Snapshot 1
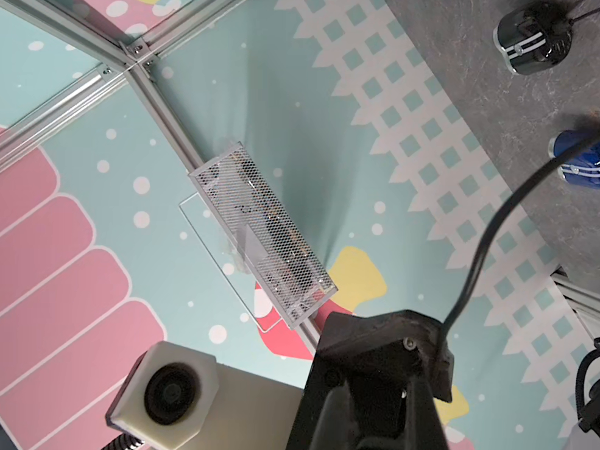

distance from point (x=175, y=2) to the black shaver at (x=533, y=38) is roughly 0.62 m
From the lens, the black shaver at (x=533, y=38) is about 0.30 m away.
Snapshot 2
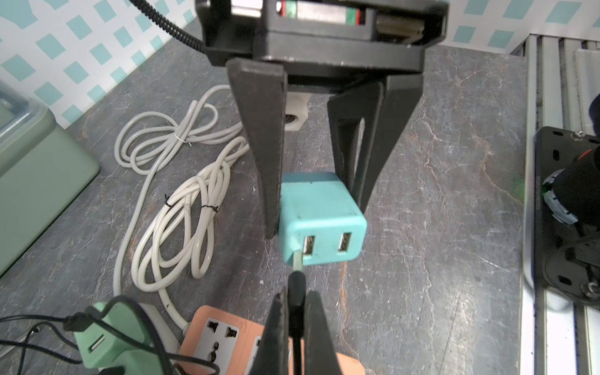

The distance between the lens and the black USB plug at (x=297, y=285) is 0.09 m.
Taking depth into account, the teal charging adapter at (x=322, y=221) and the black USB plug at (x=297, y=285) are 0.03 m apart.
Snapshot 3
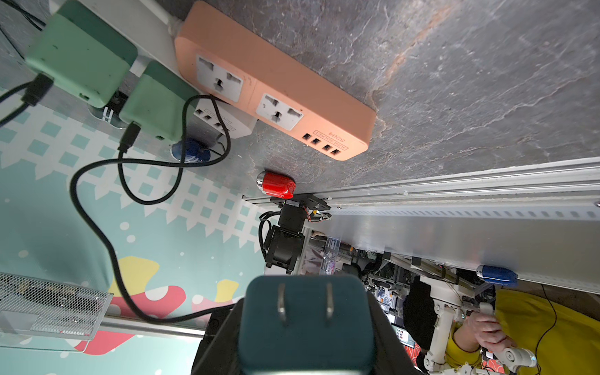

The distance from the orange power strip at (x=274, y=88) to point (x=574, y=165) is 0.24 m.
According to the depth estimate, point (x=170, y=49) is 0.18 m from the camera.
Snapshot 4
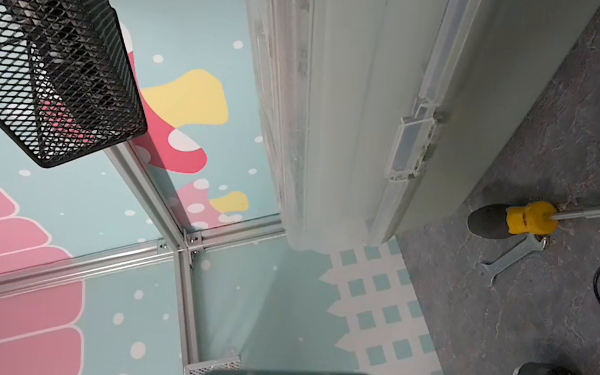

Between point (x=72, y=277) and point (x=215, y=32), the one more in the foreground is point (x=215, y=32).
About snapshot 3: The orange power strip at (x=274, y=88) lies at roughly 0.17 m from the camera.
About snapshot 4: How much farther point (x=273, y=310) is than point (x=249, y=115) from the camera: 0.20 m.
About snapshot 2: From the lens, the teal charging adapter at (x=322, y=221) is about 0.11 m away.
